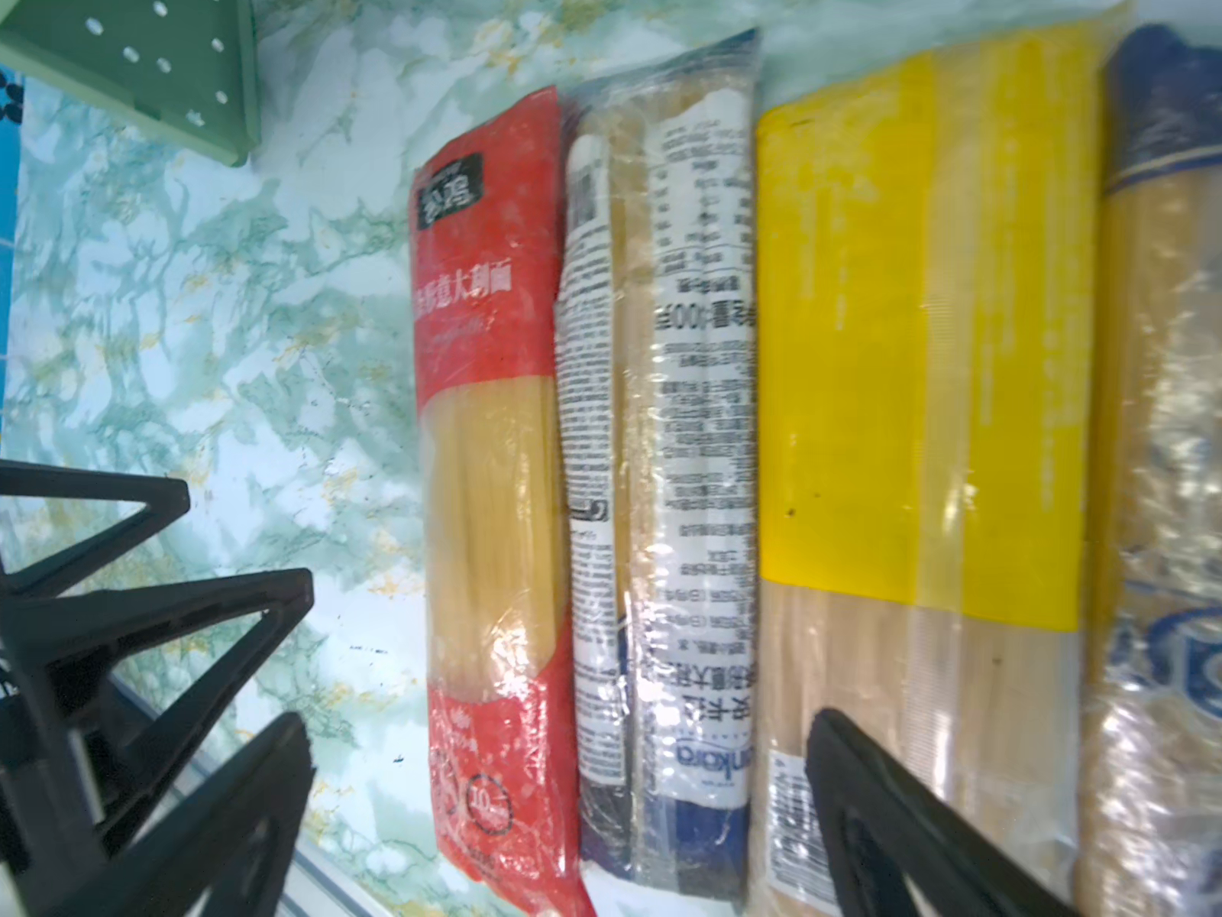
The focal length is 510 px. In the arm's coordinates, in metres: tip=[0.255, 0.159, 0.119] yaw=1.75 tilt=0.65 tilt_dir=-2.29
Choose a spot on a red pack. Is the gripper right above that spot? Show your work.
Red pack: at (487, 477)
Spot straight below the gripper: (648, 629)
Offset right in the picture ≈ -0.058 m
Offset up in the picture ≈ 0.044 m
Picture right, in the arm's axes = (cos(yaw), sin(yaw)) = (cos(1.75), sin(1.75)) = (-0.178, 0.984)
Picture up, in the arm's axes = (-sin(yaw), cos(yaw)) = (-0.984, -0.178)
Move = offset right · picture right + offset up · picture up = -0.058 · (-0.178, 0.984) + 0.044 · (-0.984, -0.178) = (-0.033, -0.065) m
New position = tip + move = (0.255, 0.159) + (-0.033, -0.065) = (0.222, 0.094) m
Distance to move = √((-0.033)² + (-0.065)²) = 0.073 m
Lined up (within 0.02 m)? 0.073 ≥ 0.02, so no
